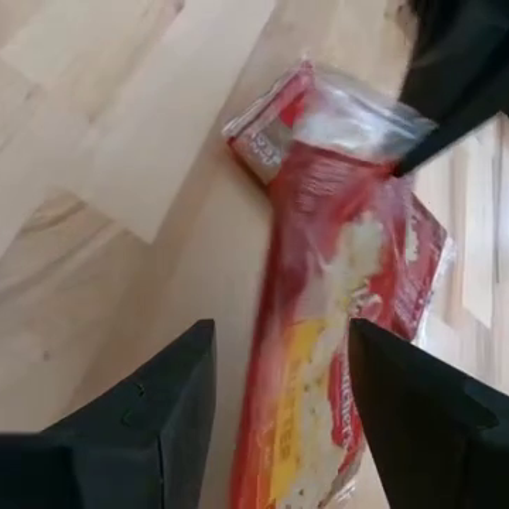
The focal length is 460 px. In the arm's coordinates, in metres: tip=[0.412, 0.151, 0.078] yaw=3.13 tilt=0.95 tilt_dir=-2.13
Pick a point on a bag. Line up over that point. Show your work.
Bag: pixel (340, 306)
Spot straight below the gripper: (139, 379)
Gap right in the image ≈ 0.043 m
Gap up in the image ≈ 0.020 m
Image right, in the arm's axes = (cos(yaw), sin(yaw)) = (cos(3.13), sin(3.13)) = (-1.000, 0.012)
Image up, in the arm's axes = (-sin(yaw), cos(yaw)) = (-0.012, -1.000)
Move = gap right · image right + gap up · image up = 0.043 · (-1.000, 0.012) + 0.020 · (-0.012, -1.000) = (-0.043, -0.019) m
New position = tip + move = (0.412, 0.151) + (-0.043, -0.019) = (0.369, 0.132) m
Length of the move = √((-0.043)² + (-0.019)²) = 0.047 m
Lined up to begin with (within 0.02 m)? 0.047 ≥ 0.02, so no
